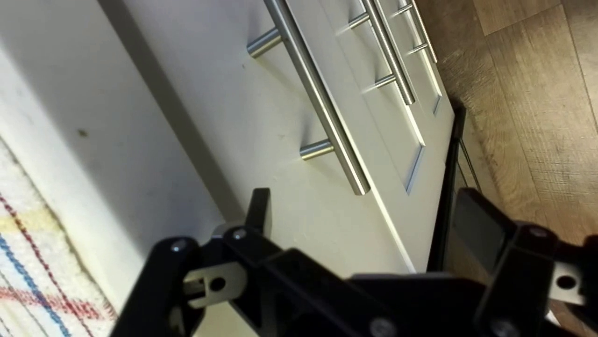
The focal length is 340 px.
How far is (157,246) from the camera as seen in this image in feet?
0.347

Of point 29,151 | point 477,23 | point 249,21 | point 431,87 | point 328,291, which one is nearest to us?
point 328,291

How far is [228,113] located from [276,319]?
119mm

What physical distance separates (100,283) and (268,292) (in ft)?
0.224

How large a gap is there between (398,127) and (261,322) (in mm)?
402

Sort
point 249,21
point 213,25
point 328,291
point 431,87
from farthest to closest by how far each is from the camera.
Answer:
1. point 431,87
2. point 249,21
3. point 213,25
4. point 328,291

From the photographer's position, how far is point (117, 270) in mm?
117

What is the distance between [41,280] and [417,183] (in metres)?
0.401

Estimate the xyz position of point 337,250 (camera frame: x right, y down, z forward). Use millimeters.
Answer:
(26, 57, 243)

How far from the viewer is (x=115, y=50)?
0.125m

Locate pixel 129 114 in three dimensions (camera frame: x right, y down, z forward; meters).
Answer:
(-0.061, -0.019, 0.122)

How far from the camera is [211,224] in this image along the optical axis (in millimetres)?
141

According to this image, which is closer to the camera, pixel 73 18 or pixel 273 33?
pixel 73 18

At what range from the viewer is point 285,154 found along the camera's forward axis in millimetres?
219

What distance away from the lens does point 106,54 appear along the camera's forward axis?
0.122 m

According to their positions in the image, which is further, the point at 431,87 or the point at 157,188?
the point at 431,87

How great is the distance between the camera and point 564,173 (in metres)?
0.980

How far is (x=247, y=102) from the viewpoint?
203 mm

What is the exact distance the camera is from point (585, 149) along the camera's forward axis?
3.055 ft

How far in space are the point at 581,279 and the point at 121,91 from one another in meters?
0.168

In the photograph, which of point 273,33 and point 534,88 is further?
point 534,88

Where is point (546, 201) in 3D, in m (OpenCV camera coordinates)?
(0.739, 0.096, 1.033)

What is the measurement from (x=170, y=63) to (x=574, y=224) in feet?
4.094
